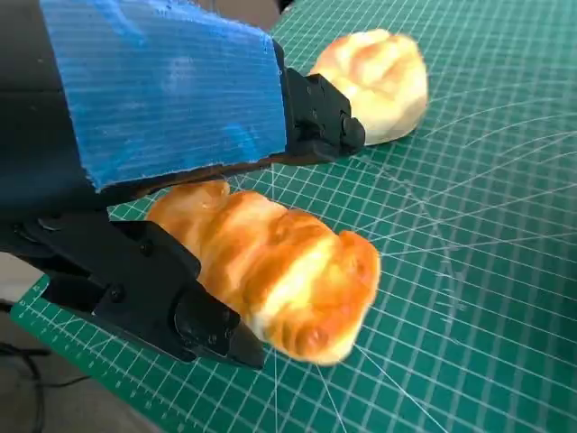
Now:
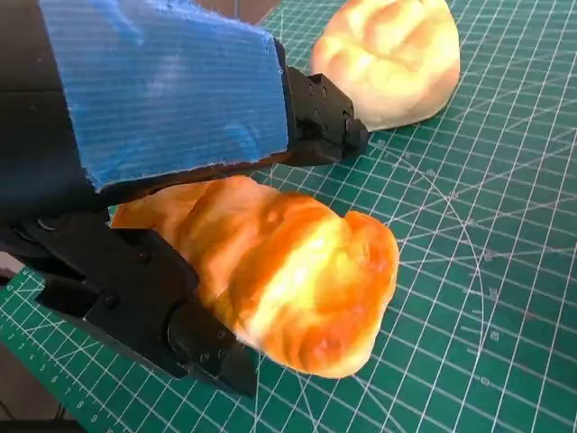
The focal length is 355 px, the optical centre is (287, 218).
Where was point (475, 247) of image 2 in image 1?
[444, 240]
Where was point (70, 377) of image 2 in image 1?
[106, 362]
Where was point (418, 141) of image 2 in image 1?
[396, 155]
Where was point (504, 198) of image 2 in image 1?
[465, 202]
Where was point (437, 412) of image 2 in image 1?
[420, 367]
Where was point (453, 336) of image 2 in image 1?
[430, 310]
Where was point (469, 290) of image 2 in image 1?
[440, 273]
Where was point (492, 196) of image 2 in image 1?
[456, 200]
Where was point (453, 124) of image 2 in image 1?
[423, 142]
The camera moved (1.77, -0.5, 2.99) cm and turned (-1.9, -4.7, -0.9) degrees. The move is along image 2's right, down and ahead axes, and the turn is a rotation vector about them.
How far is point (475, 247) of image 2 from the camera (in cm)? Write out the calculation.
In image 1: (444, 240)
Lens distortion: small
Without the rotation = (444, 240) rotated by (1.9, 4.7, 0.9) degrees = (480, 232)
Disparity in y = 232 - 247 = -15 px
Pixels from centre = 232 - 218 = 14 px
Depth = (focal length * move down - pixels from centre * move ahead) / disparity = (355 * (-0.5) - 14 * 2.99) / (-15) = (-177.5 - 41.86) / (-15) = -219.36 / (-15) = 14.6 cm
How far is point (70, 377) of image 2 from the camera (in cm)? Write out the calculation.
In image 1: (106, 362)
Lens distortion: small
Without the rotation = (106, 362) rotated by (1.9, 4.7, 0.9) degrees = (141, 341)
Disparity in x = 141 - 70 = 71 px
Pixels from centre = 141 - 287 = -146 px
Depth = (focal length * move right - pixels from centre * move ahead) / disparity = (355 * 1.77 - (-146) * 2.99) / 71 = (628.35 - (-436.54)) / 71 = 1064.89 / 71 = 15.0 cm
